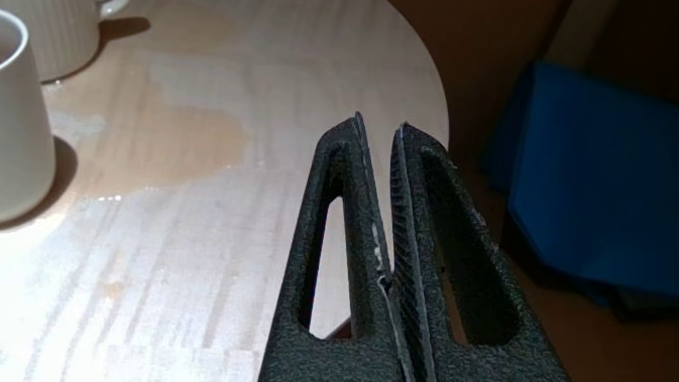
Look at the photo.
i need the depth for the point at (65, 262) Answer: 345 mm
Find the distance between the point at (500, 132) and the camera. Answer: 828 mm
So which is further, the point at (62, 285) or the point at (538, 93)? Answer: the point at (538, 93)
What's the depth of the point at (251, 173) in this frame? Answer: 404 mm
Please tell me whether the point at (366, 88) or the point at (13, 183) is farther from the camera. Answer: the point at (366, 88)
Please give distance of the point at (366, 88) from the point at (251, 173). Answer: 124 mm
Estimate how far the point at (62, 285) lies from the point at (538, 93) in the physical scene. Answer: 568 mm
